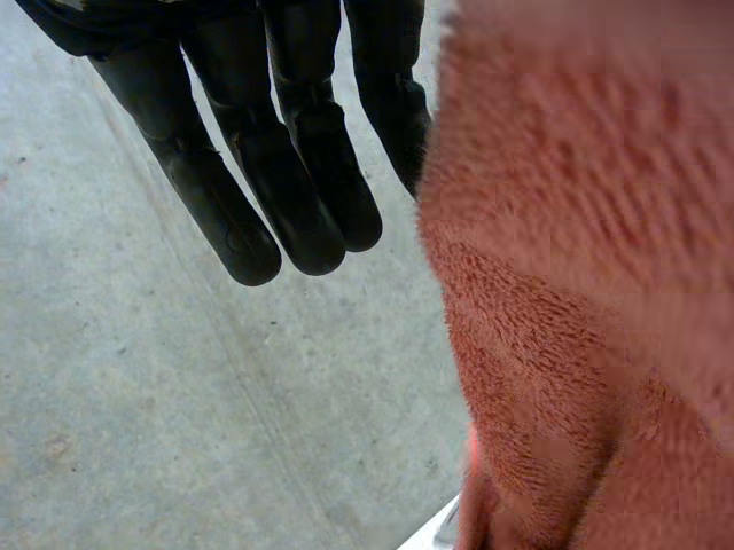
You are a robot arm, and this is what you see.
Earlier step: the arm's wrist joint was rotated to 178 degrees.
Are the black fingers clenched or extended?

The black fingers are extended.

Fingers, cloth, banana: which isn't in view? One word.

Banana

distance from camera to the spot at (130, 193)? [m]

about 0.643 metres

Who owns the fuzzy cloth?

Can't tell from the photo.

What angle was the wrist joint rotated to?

The wrist joint was rotated to 178 degrees.

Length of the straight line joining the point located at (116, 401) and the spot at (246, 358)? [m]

about 0.182 metres

